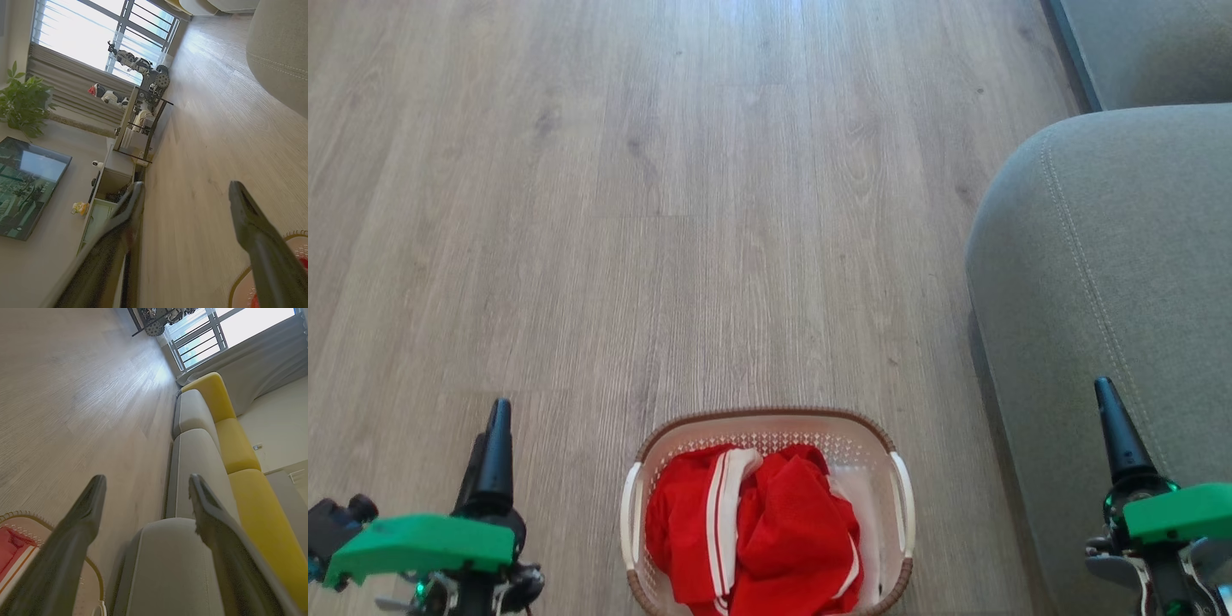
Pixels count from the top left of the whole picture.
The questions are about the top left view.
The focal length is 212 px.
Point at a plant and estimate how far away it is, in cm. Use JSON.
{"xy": [21, 102], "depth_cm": 298.2}
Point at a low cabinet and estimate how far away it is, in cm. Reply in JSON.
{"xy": [112, 175], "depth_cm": 236.0}
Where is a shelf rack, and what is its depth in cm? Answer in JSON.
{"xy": [143, 115], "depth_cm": 310.3}
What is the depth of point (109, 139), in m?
3.24
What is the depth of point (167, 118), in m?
2.47
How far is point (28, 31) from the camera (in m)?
3.08
